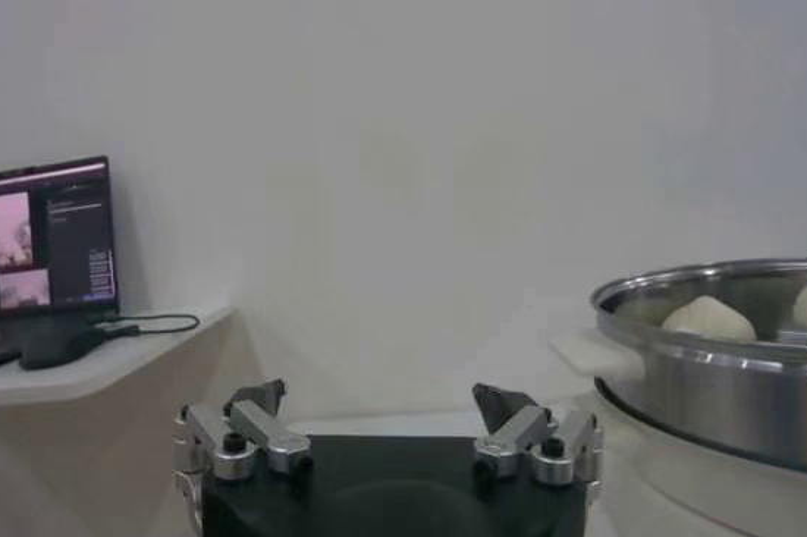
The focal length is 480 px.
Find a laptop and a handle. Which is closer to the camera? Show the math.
Laptop: at (18, 223), depth ≈ 79.7 cm
Handle: at (596, 357), depth ≈ 36.0 cm
Comparison: 36.0 < 79.7
Answer: handle
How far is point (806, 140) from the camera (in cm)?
61.9
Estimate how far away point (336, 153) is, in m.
0.733
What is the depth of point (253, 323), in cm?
78.7
